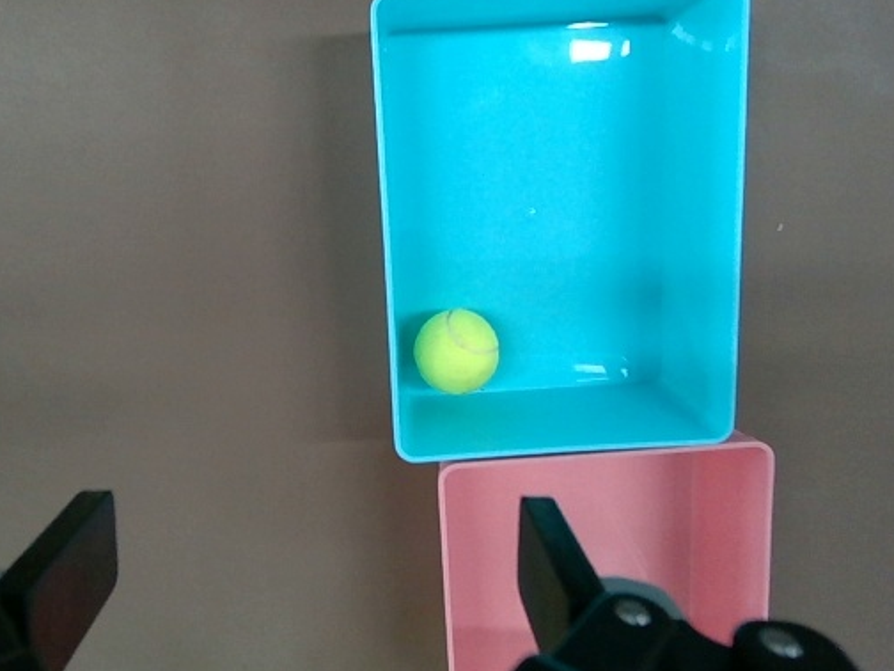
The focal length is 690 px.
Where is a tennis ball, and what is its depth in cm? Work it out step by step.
Position in the image: (456, 343)
Edges: (455, 309), (455, 393)
Span in pixels = 393 - 309 = 84 px
Actual span ≈ 6.4 cm
Distance from the camera = focal length · actual span / span in pixels = 690 · 6.4 / 84 = 52.6 cm
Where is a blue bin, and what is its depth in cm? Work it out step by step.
Position in the image: (563, 116)
Edges: (384, 225), (740, 205)
Span in pixels = √((740 - 384)² + (225 - 205)²) = 357 px
Actual span ≈ 25.8 cm
Distance from the camera = focal length · actual span / span in pixels = 690 · 25.8 / 357 = 49.9 cm
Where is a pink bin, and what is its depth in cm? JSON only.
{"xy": [669, 517], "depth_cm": 60.0}
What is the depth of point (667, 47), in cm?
53.3
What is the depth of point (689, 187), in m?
0.517
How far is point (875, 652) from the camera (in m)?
0.624
